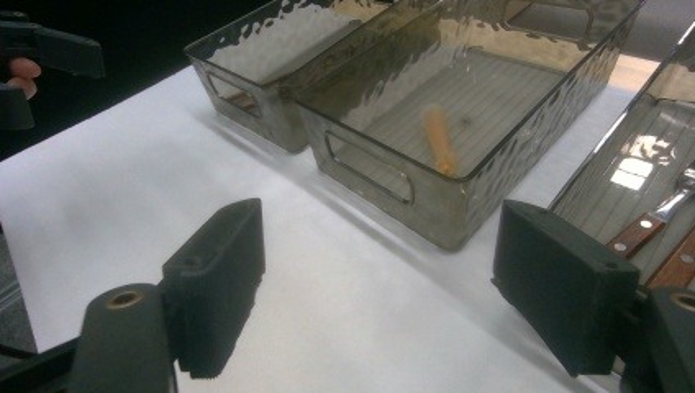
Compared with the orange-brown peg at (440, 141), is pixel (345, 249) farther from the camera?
No.

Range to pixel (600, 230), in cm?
About 24.3 cm.

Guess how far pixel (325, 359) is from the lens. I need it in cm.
About 21.8 cm.

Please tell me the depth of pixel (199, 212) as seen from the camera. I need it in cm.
About 32.0 cm.

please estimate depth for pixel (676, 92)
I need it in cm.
About 30.6 cm.

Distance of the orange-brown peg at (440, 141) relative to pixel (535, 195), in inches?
About 3.4 in.

